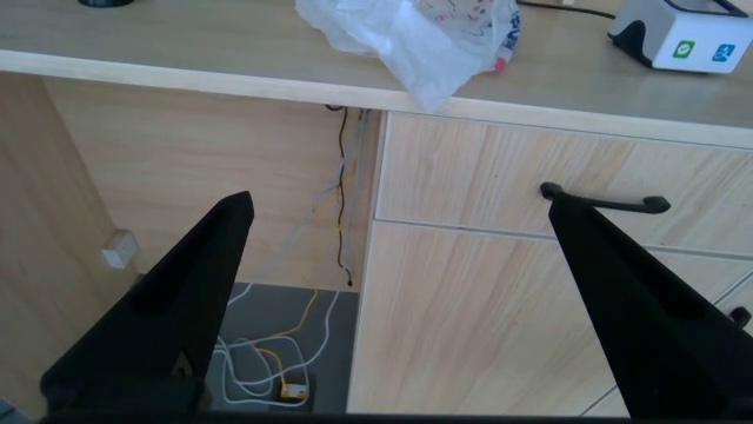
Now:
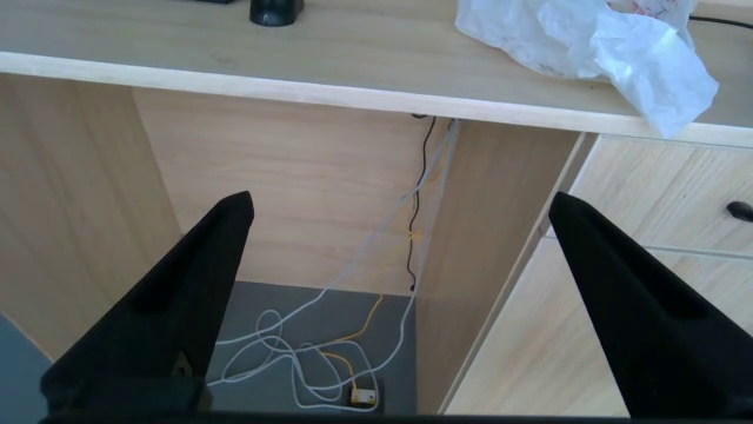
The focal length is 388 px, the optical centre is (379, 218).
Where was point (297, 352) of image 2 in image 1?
[230, 348]
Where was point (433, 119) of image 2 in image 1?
[345, 111]
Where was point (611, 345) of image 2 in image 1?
on the gripper
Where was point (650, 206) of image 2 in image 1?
[466, 187]
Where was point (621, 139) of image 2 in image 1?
[413, 117]
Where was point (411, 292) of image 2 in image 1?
[348, 288]
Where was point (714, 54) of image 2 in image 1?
[543, 37]
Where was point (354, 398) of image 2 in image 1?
[284, 393]
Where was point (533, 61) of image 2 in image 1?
[332, 39]
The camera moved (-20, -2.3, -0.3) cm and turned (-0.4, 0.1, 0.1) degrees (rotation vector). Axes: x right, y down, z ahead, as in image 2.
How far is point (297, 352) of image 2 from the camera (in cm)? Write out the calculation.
In image 1: (230, 348)
Lens distortion: small
With the camera's turn undone = (230, 348) rotated by (0.4, -0.1, -0.1) degrees = (230, 345)
Disparity in x = 230 − 297 = -67 px
Pixels from centre = 230 − 379 = -149 px
Depth = (focal length × move right − pixels from centre × move ahead) ÷ disparity = (388 × (-20) − (-149) × (-0.3)) ÷ (-67) = (-7760 − 44.7) ÷ (-67) = -7804.7 ÷ (-67) = 116.5 cm
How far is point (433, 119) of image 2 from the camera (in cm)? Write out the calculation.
In image 1: (345, 111)
Lens distortion: small
With the camera's turn undone = (345, 111) rotated by (0.4, -0.1, -0.1) degrees = (344, 108)
Disparity in x = 344 − 433 = -89 px
Pixels from centre = 344 − 379 = -35 px
Depth = (focal length × move right − pixels from centre × move ahead) ÷ disparity = (388 × (-20) − (-35) × (-0.3)) ÷ (-89) = (-7760 − 10.5) ÷ (-89) = -7770.5 ÷ (-89) = 87.3 cm
